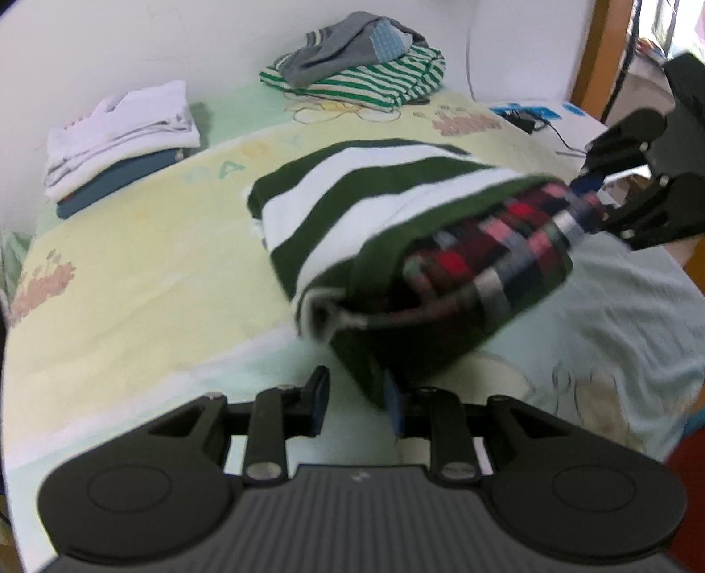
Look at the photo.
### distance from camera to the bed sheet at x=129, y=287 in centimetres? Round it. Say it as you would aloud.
Twenty-six centimetres.

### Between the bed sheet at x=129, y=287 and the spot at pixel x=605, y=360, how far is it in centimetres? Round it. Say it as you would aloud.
Forty-two centimetres.

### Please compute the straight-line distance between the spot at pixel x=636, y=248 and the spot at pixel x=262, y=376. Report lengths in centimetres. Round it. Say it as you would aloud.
Twenty-eight centimetres.

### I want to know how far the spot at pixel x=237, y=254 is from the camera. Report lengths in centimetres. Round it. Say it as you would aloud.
Twenty-eight centimetres.

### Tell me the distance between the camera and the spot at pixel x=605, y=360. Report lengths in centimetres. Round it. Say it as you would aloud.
Twenty-one centimetres.

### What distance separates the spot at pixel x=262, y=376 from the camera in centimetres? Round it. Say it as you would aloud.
Twenty-one centimetres.

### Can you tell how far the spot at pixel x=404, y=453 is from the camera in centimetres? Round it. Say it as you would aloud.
Eighteen centimetres.

